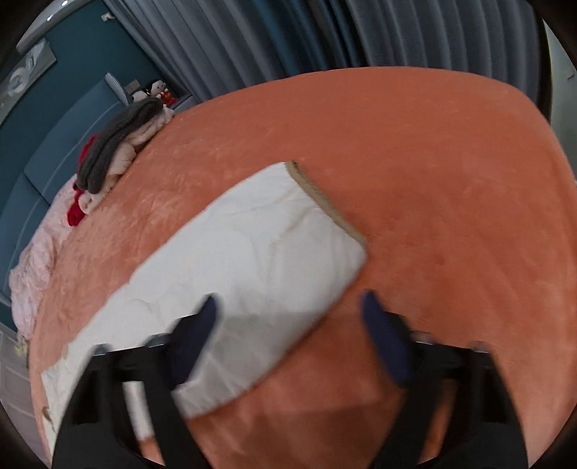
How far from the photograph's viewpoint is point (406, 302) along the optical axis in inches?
3.70

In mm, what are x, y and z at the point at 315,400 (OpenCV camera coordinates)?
(13, 79, 84)

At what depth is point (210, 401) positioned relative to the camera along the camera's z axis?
95mm

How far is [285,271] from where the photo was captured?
117mm

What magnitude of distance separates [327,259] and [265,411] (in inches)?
3.48

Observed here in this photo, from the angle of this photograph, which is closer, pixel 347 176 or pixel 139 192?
pixel 347 176

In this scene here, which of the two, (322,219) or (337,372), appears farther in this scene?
(322,219)

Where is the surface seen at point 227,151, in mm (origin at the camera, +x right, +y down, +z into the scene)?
(-80, -109, 269)

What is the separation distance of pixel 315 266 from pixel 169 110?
0.980m

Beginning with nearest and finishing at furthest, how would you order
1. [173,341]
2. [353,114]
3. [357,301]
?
[173,341] → [357,301] → [353,114]

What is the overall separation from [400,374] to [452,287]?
55mm

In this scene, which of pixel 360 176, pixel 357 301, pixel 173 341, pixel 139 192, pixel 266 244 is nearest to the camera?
pixel 173 341

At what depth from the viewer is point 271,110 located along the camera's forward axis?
29.7 centimetres

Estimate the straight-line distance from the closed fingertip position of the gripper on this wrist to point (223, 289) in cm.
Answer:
4.2

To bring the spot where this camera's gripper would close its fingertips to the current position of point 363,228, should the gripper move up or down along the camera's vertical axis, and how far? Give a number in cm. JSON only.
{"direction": "up", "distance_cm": 4.0}

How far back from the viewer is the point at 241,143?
0.872 ft

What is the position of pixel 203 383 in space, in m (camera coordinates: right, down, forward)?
(-0.049, 0.086, 0.101)

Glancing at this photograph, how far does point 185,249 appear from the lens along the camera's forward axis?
6.59 inches

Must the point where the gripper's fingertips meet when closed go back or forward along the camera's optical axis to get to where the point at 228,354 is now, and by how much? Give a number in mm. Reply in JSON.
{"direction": "back", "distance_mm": 23}

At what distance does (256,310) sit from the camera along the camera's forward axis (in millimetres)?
114

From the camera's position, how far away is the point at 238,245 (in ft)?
0.464

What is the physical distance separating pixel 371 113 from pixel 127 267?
33.6cm

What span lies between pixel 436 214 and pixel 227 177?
20.0cm

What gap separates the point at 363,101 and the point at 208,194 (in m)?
0.208

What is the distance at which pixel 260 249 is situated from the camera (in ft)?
0.430

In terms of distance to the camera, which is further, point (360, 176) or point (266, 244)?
point (360, 176)

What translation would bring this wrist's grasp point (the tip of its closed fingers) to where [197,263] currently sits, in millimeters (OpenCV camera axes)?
(-68, -16, 23)
